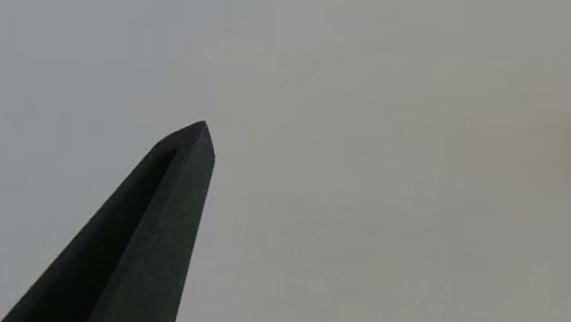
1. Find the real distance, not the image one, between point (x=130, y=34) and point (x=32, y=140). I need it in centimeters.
Around 9.0 cm
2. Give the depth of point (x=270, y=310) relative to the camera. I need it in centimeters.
Around 21.6 cm
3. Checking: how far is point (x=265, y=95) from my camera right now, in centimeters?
Around 30.9 cm
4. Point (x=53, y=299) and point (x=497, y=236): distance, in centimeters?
Around 18.1 cm
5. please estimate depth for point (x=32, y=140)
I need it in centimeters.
Around 29.6 cm
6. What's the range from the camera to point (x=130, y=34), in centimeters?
Around 36.0 cm
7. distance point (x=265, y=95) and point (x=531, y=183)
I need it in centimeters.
Around 13.1 cm
